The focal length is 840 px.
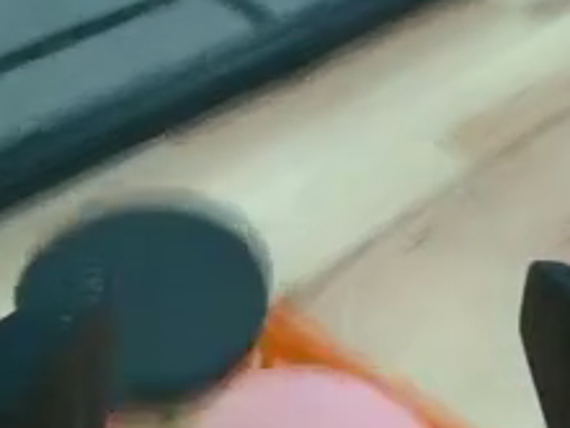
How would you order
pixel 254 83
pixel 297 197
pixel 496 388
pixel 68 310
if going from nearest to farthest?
pixel 68 310
pixel 496 388
pixel 297 197
pixel 254 83

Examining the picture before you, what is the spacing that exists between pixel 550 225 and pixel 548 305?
0.220 m

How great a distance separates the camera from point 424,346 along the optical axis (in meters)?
0.270

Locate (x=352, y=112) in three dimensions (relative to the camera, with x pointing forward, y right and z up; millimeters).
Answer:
(362, 29, 45)

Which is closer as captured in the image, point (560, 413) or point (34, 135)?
point (560, 413)

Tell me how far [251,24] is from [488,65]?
169.5 cm

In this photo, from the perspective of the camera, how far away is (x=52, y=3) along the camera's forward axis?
210.2 centimetres

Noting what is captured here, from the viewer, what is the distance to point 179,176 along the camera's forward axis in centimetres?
32.9

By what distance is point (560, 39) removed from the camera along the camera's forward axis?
40.6 cm

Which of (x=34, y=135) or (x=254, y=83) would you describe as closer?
(x=34, y=135)

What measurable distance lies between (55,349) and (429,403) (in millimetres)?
186

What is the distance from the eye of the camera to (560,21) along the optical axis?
0.418 meters

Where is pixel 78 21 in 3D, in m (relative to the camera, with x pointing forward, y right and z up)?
(2.035, -0.515, 0.479)

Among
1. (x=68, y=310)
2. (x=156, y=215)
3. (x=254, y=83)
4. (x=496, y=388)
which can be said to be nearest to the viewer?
(x=68, y=310)

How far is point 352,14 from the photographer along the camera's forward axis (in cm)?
39.8

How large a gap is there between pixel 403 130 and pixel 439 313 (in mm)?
100

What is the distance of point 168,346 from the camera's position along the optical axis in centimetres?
14.0

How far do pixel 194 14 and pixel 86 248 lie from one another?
6.499ft

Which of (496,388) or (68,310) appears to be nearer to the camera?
(68,310)

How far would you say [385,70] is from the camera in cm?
38.4

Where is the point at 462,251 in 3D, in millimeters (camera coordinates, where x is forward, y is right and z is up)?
(301, 63, -13)

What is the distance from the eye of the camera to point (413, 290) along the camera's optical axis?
0.287m

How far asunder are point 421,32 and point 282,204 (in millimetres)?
143
